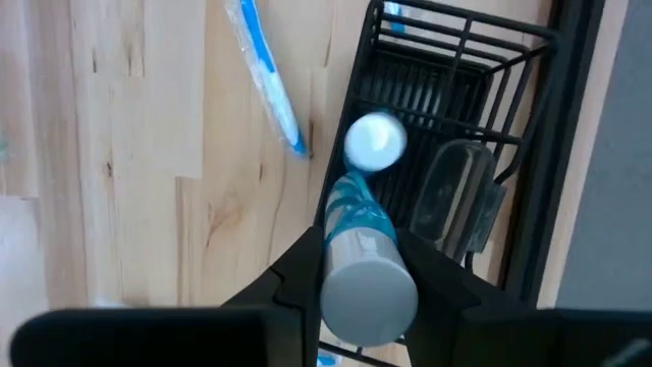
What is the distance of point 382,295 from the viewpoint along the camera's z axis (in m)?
0.071

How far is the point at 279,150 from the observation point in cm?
23.9

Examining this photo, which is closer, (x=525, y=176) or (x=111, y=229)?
(x=525, y=176)

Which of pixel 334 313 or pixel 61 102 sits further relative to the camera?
pixel 61 102

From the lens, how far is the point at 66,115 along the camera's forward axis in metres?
0.244

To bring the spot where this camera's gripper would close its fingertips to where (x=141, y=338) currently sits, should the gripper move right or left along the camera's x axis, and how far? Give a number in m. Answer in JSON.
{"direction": "left", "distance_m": 0.031}

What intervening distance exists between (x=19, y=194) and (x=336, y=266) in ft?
1.006

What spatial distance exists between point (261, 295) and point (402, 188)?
0.179m

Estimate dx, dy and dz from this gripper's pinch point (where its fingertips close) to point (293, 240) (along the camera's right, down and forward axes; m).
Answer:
(-0.035, 0.024, 0.141)

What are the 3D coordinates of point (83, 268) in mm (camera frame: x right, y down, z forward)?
(-198, 69, 267)

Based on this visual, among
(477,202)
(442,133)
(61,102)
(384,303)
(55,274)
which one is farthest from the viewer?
(55,274)

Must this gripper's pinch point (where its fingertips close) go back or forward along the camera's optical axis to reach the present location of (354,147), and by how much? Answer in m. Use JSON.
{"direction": "forward", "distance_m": 0.025}

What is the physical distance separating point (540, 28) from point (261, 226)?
0.665 ft

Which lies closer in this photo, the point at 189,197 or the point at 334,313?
the point at 334,313

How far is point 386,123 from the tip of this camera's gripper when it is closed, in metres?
0.049

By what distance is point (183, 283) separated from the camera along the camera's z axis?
26.3 centimetres

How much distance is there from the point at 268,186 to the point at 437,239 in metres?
0.136

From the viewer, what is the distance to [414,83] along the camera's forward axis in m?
0.218

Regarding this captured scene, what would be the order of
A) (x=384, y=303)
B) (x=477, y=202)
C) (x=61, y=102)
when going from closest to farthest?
(x=384, y=303)
(x=477, y=202)
(x=61, y=102)

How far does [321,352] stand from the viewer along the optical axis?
0.863 feet

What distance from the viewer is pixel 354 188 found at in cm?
12.3

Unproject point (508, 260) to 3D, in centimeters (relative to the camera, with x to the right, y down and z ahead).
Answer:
(12.8, 5.4, 23.1)

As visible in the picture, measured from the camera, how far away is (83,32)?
0.232m

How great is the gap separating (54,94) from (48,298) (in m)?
0.167

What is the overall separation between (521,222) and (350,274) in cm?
19.6

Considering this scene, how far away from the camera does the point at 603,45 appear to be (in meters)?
0.207

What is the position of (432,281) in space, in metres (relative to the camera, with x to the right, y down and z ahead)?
(0.023, 0.021, 0.070)
